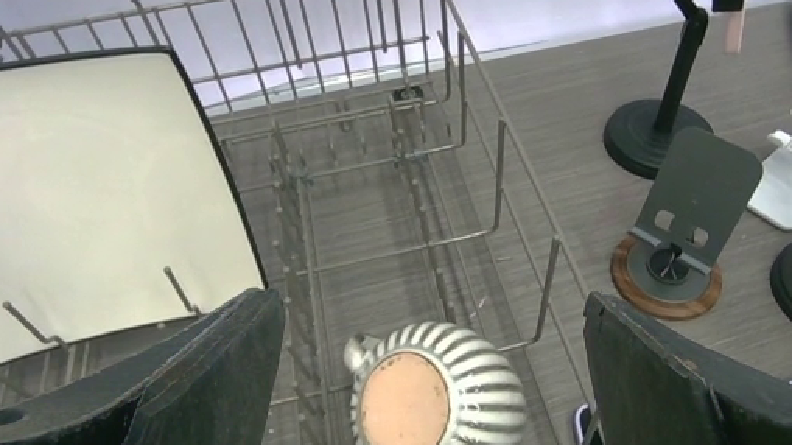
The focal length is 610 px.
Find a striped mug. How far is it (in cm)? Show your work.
Pixel: (439, 411)
Opposite edges: (353, 425), (523, 397)
Span in pixels = √((523 − 353)² + (425 − 397)²) = 172 px
Real span ≈ 9.7 cm
Distance from the camera = focal length × real span ÷ span in pixels = 610 × 9.7 ÷ 172 = 34.4 cm
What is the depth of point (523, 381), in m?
0.47
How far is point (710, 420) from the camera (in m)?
0.08
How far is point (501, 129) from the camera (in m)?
0.43
